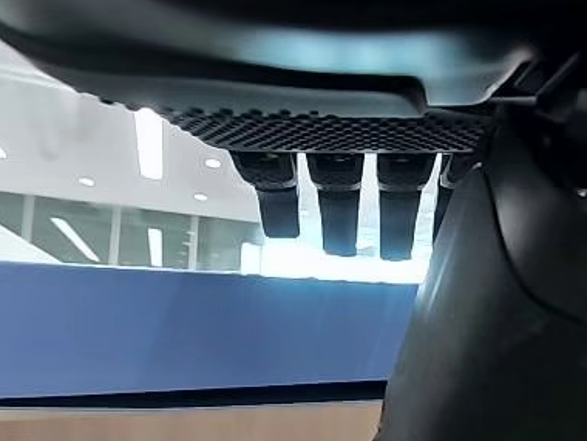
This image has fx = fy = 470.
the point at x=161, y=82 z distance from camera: 2.8 in
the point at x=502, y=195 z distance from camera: 2.3 in
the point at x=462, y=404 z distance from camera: 2.6 in
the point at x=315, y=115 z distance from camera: 3.1 in
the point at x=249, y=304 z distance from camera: 6.9 in
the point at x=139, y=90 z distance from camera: 2.8 in
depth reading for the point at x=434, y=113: 3.0 in
